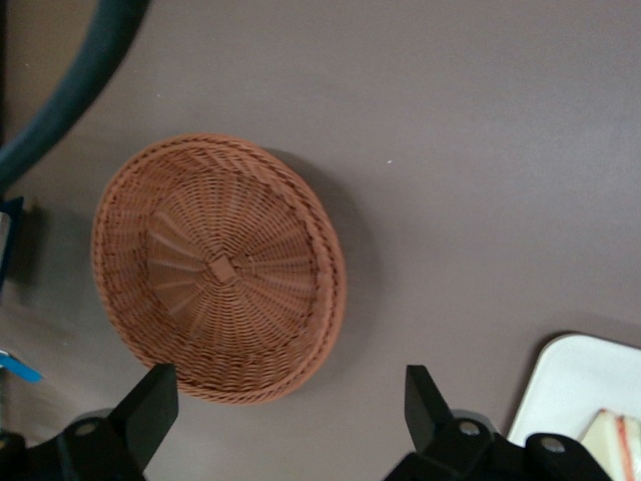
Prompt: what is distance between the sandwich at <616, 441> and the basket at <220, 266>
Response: 442 mm

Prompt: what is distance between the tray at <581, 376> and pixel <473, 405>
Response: 108 mm

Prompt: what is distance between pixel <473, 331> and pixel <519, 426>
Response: 113 mm

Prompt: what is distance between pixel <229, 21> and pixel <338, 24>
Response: 114 mm

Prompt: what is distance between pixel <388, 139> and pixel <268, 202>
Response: 137 mm

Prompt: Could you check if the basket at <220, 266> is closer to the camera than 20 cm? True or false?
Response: false

